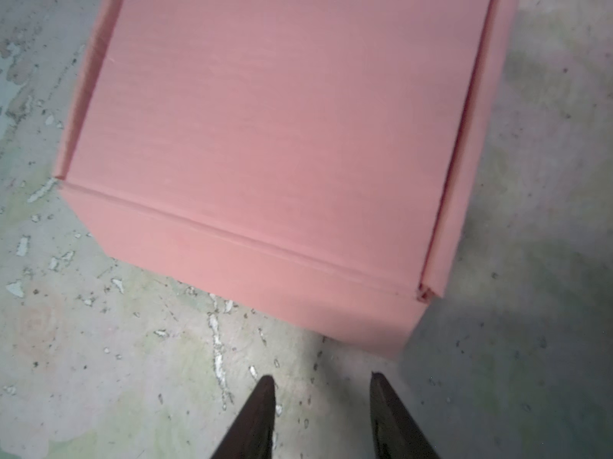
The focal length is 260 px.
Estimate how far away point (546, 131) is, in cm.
11.0
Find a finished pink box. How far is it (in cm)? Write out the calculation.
Location: (275, 131)
Opposite edges: (78, 82), (472, 183)
Apparent size = sqrt((472 - 78)**2 + (183 - 82)**2) = 407 px
Physical size ~ 14.3 cm
Depth = focal length * physical size / apparent size = 260 * 14.3 / 407 = 9.1 cm
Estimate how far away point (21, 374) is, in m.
0.152
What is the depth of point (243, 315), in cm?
12.8
